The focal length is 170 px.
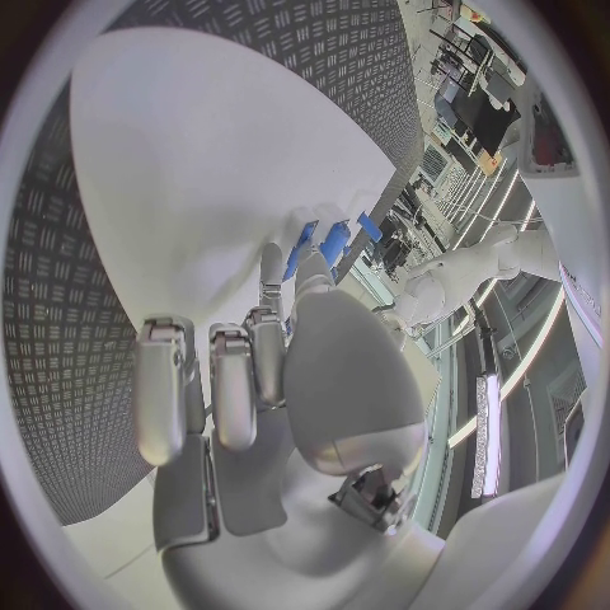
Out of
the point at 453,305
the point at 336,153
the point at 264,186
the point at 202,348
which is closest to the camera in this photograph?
the point at 264,186

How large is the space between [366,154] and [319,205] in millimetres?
74

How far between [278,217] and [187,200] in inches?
2.52

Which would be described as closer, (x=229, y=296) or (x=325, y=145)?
(x=325, y=145)

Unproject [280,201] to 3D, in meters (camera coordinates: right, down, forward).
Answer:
(-0.012, -0.051, 0.099)

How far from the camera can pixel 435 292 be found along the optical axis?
30.3 cm

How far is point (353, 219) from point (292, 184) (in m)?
0.17

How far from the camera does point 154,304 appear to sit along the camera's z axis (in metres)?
0.07

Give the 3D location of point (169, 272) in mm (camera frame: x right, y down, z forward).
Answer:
(-62, -12, 68)

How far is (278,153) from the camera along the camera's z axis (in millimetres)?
74

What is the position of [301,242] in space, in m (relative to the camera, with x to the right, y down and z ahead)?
(0.002, -0.038, 0.126)

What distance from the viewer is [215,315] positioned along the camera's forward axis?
12.5 cm

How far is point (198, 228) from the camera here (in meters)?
0.07

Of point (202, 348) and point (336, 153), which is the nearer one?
point (336, 153)

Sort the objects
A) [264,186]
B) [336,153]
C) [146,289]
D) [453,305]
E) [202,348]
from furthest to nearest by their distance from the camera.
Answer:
[453,305] → [202,348] → [336,153] → [264,186] → [146,289]

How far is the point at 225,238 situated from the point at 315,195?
3.04 inches

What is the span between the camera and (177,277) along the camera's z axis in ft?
0.24

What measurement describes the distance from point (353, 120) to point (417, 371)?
143.2 cm

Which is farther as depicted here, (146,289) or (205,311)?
(205,311)

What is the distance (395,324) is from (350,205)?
11.19 inches

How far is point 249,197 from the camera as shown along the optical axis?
8.0 cm

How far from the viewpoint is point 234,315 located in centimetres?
15.1

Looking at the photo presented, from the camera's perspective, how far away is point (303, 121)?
69 millimetres
